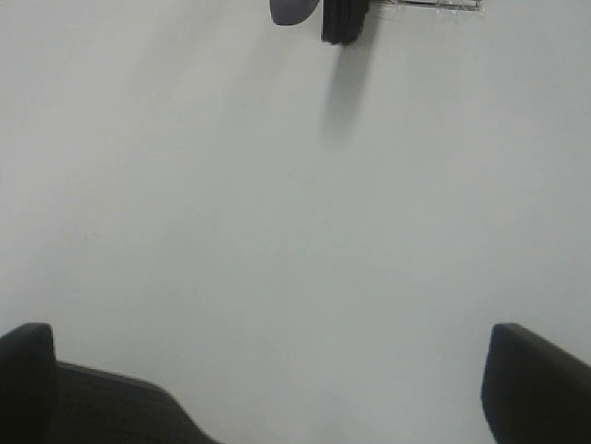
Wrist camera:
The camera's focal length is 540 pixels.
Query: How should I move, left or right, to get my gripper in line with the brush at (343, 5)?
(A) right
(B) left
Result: A
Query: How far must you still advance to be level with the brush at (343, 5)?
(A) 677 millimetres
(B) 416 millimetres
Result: B
